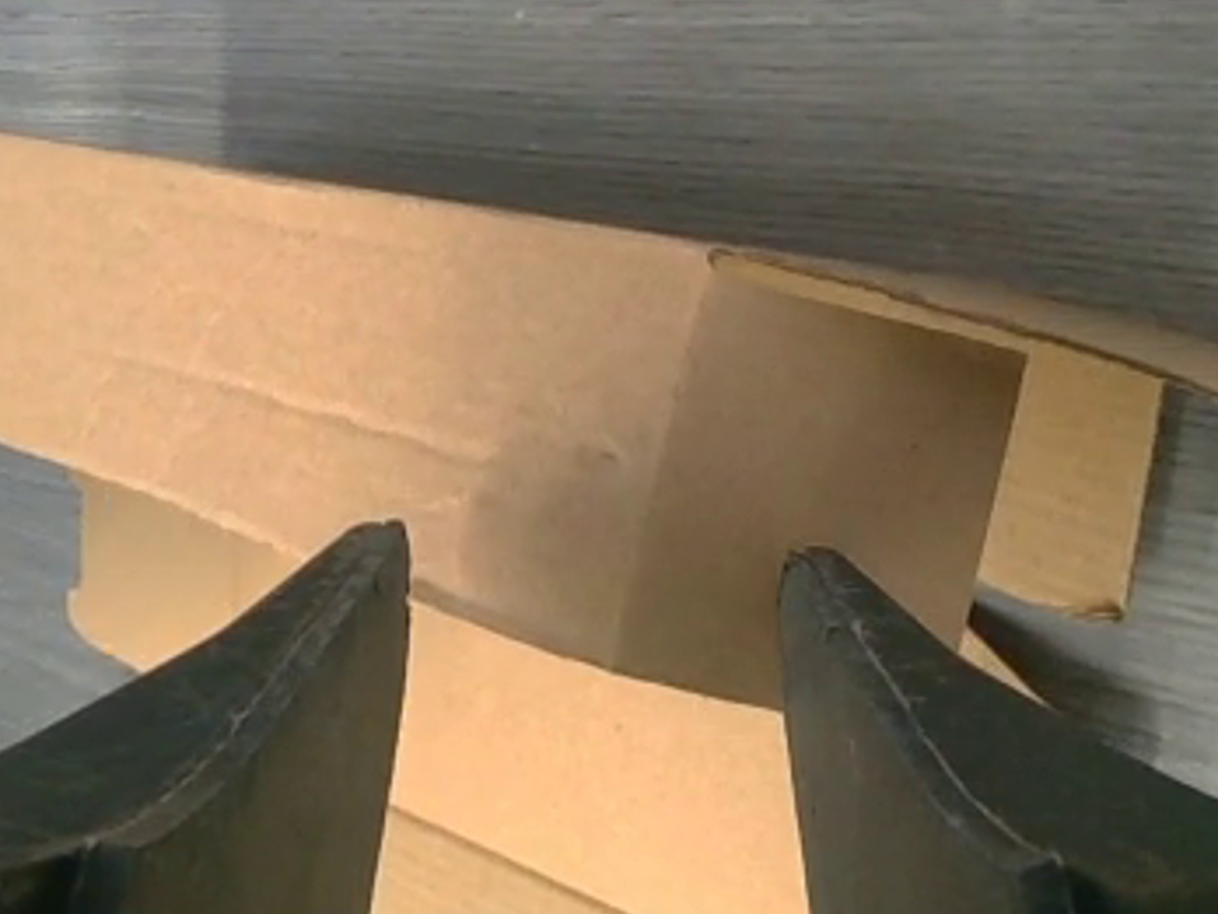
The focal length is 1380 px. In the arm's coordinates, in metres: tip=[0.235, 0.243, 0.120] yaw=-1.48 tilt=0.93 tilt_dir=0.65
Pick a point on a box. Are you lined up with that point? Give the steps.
Box: pixel (603, 421)
Where the gripper would land if lowered vertically: (607, 560)
Offset right in the image ≈ -0.004 m
Offset up in the image ≈ 0.015 m
Image right, in the arm's axes = (cos(yaw), sin(yaw)) = (cos(-1.48), sin(-1.48)) = (0.091, -0.996)
Image up, in the arm's axes = (-sin(yaw), cos(yaw)) = (0.996, 0.091)
Move = offset right × image right + offset up × image up = -0.004 × (0.091, -0.996) + 0.015 × (0.996, 0.091) = (0.015, 0.005) m
New position = tip + move = (0.235, 0.243) + (0.015, 0.005) = (0.250, 0.248) m
Length of the move = √(0.015² + 0.005²) = 0.016 m
Lined up (within 0.02 m)? 0.016 < 0.02, so yes
